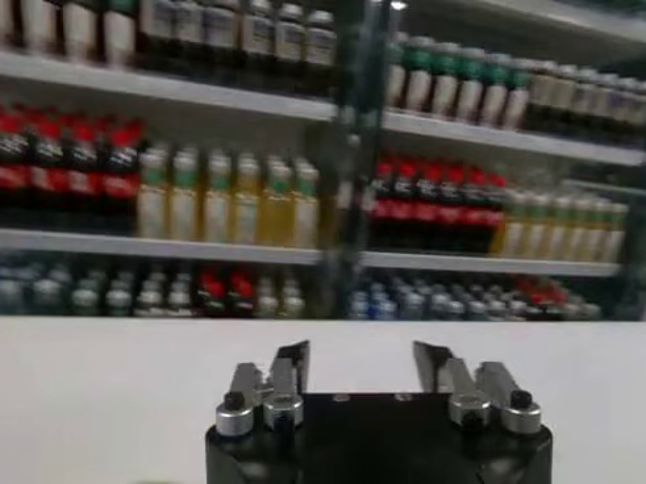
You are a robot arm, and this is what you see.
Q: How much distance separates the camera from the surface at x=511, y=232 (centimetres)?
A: About 124.7 centimetres.
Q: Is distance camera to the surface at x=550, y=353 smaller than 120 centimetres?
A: Yep.
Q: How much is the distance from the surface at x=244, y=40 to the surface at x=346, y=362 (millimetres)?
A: About 782 millimetres.
